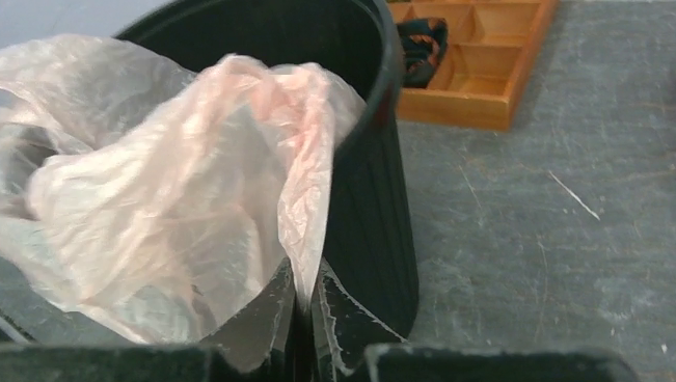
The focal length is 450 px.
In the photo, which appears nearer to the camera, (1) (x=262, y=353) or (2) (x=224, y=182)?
(1) (x=262, y=353)

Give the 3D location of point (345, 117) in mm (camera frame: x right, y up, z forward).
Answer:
(3, 31, 194)

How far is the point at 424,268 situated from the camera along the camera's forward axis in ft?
1.45

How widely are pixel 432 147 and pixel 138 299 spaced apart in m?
0.42

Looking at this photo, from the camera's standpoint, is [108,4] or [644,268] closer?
[644,268]

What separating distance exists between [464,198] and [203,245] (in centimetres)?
36.4

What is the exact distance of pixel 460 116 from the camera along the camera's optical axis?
52.6 centimetres

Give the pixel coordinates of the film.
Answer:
[151,192]

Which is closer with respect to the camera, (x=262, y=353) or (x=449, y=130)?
(x=262, y=353)

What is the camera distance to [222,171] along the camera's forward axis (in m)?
0.15

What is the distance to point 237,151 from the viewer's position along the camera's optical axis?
0.502 feet

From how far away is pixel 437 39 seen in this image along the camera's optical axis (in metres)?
0.55

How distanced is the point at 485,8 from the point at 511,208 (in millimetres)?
290

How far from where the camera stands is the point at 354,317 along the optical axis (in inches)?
3.55

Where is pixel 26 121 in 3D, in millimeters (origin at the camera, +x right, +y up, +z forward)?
(-189, 42, 261)

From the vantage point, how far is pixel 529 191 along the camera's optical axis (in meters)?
0.46

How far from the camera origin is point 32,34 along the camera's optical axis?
71.8cm

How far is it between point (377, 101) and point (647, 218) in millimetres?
342
